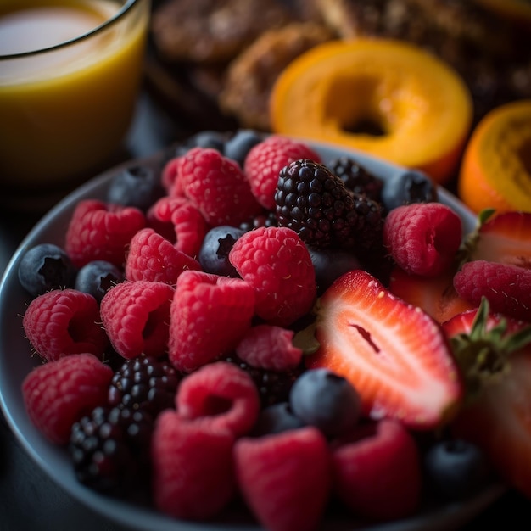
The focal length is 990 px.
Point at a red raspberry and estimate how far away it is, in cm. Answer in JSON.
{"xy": [191, 467], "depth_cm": 19.9}
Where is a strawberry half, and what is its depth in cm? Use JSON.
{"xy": [386, 351], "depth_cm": 21.8}
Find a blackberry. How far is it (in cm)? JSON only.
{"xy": [315, 204], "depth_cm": 22.9}
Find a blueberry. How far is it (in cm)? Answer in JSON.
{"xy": [326, 401], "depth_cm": 20.5}
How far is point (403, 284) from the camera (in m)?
0.24
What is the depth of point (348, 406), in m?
0.21
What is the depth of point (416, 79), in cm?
33.9
